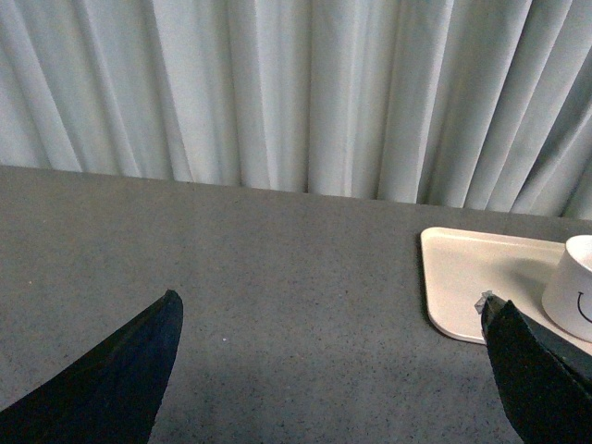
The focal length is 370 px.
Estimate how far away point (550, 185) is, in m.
0.647
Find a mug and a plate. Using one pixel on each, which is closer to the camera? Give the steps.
Mug: at (573, 288), depth ≈ 38.0 cm
Plate: at (467, 278), depth ≈ 49.4 cm
Depths: 38.0 < 49.4
Answer: mug
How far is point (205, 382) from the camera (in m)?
0.346
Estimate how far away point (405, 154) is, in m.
0.647
